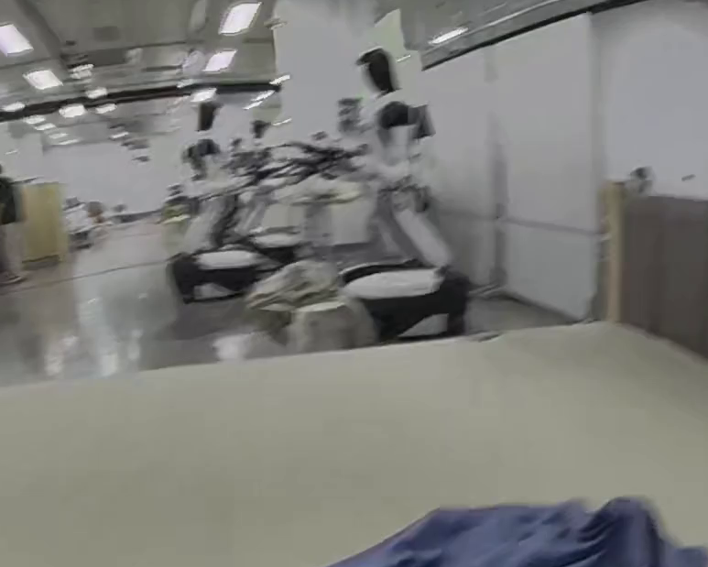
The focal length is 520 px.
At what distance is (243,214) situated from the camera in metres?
5.402

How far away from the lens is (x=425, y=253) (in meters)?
2.908

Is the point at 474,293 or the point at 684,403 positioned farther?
the point at 474,293

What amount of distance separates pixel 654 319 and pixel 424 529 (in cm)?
104.0

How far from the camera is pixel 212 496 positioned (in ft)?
1.798

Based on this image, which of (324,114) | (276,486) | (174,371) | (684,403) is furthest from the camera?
(324,114)

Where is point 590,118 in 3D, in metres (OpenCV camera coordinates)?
(1.343, -0.948, 2.724)

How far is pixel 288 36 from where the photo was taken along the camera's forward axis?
6.028 meters

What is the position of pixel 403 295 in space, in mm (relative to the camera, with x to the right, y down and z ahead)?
(257, 57, 2708)

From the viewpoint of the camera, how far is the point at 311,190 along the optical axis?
419.0 cm

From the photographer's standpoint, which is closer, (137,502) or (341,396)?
(137,502)

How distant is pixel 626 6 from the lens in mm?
6923

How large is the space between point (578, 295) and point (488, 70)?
66.64 inches

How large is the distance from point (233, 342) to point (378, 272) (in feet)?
3.061

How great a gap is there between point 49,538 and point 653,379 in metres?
1.050

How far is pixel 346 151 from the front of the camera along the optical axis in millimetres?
2521

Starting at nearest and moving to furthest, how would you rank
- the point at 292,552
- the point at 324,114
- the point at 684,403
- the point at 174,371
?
the point at 292,552
the point at 684,403
the point at 174,371
the point at 324,114

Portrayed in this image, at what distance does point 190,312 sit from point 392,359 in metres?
2.977

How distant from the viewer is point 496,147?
3637 millimetres

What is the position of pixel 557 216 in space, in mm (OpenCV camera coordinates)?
(1272, -444, 3150)

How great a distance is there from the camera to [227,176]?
387.1cm

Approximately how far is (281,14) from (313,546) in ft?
21.694

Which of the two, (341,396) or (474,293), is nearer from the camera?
(341,396)
